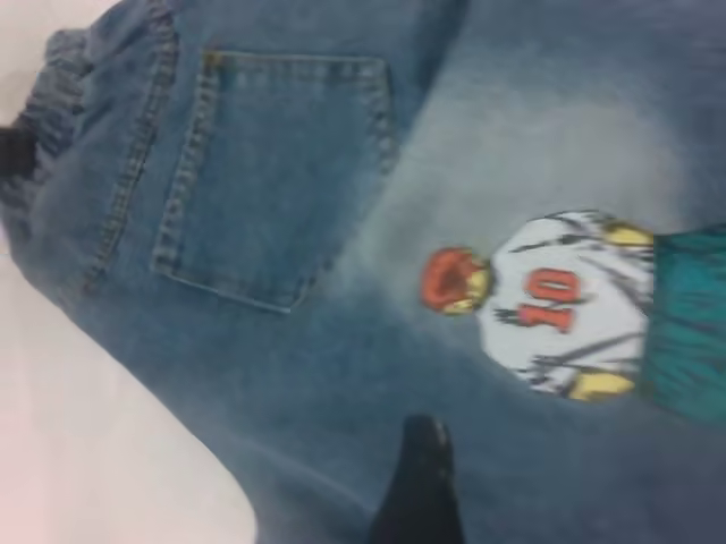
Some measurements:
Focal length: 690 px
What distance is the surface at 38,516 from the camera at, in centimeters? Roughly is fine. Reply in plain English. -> Along the camera's viewing axis, the surface at 38,516 is 38 cm out.
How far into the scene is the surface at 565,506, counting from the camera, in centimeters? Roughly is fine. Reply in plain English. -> The distance from the camera to the surface at 565,506 comes out to 22 cm.
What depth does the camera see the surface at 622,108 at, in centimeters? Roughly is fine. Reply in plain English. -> The distance from the camera to the surface at 622,108 comes out to 23 cm.
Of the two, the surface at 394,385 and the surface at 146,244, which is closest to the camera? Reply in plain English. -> Of the surface at 394,385 and the surface at 146,244, the lower depth value goes to the surface at 394,385.
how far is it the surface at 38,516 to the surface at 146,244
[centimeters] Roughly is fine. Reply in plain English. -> Between the surface at 38,516 and the surface at 146,244, the distance is 16 cm.
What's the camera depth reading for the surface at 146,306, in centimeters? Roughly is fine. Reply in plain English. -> In this image, the depth of the surface at 146,306 is roughly 36 cm.
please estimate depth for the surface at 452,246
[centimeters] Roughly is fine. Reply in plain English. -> The z-distance from the camera to the surface at 452,246 is 25 cm.
